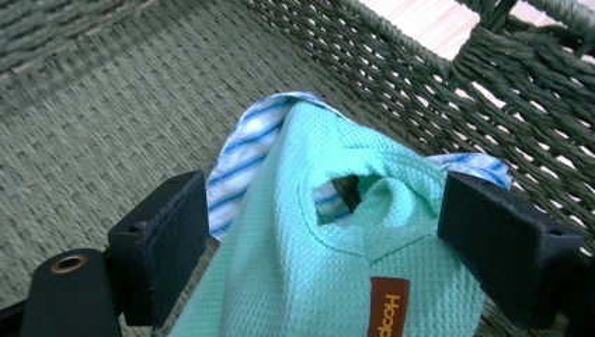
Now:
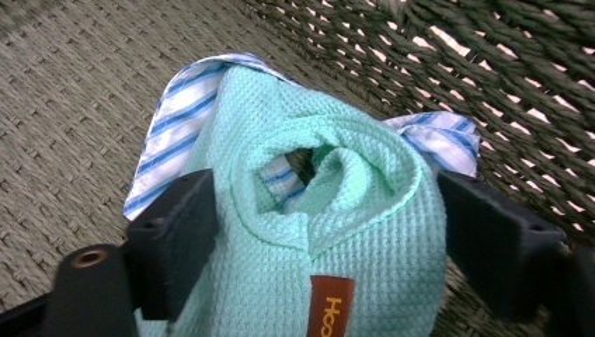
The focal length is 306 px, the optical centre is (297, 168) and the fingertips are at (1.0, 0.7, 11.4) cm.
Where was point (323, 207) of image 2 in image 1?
[374, 224]
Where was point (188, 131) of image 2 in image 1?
[254, 153]
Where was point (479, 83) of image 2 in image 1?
[512, 131]
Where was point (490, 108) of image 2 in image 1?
[522, 153]
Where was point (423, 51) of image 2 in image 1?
[463, 101]
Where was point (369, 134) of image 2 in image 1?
[415, 166]
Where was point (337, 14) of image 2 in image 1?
[388, 65]
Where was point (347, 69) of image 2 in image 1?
[390, 110]
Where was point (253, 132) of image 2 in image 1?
[315, 156]
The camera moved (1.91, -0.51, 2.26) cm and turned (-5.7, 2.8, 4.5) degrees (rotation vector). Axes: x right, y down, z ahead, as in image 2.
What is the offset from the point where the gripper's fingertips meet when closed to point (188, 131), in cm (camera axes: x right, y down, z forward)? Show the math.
Same point in image 1: (254, 153)
Lens distortion: small
Corrected for the turn = (254, 153) rotated by (5.7, -2.8, -4.5) degrees = (236, 126)
Parallax in x = 236 - 188 = 48 px
Pixels from centre = 236 - 297 = -61 px
Depth = (focal length * move right - pixels from centre * move ahead) / parallax = (306 * 1.91 - (-61) * 2.26) / 48 = (584.46 - (-137.86)) / 48 = 722.32 / 48 = 15.0 cm
Right of the camera = (x - centre x) * depth / focal length = (188 - 297) * 15.0 / 306 = -5.3 cm
Down from the camera = (y - centre y) * depth / focal length = (131 - 168) * 15.0 / 306 = -1.8 cm
From the fingertips = (right, down, depth) - fingertips = (-5.3, -1.8, 15.0) - (1.0, 0.7, 11.4) = (-6.3, -2.5, 3.6) cm
Between the fingers? no
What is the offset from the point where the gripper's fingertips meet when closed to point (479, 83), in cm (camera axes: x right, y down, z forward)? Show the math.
Same point in image 1: (512, 131)
Lens distortion: small, but the parallax is too slight for a reliable depth
Estimated depth ~ 12.3 cm
Right of the camera = (x - centre x) * depth / focal length = (479 - 297) * 12.3 / 306 = 7.3 cm
Down from the camera = (y - centre y) * depth / focal length = (83 - 168) * 12.3 / 306 = -3.4 cm
From the fingertips = (right, down, depth) - fingertips = (7.3, -3.4, 12.3) - (1.0, 0.7, 11.4) = (6.3, -4.1, 0.9) cm
Between the fingers? no
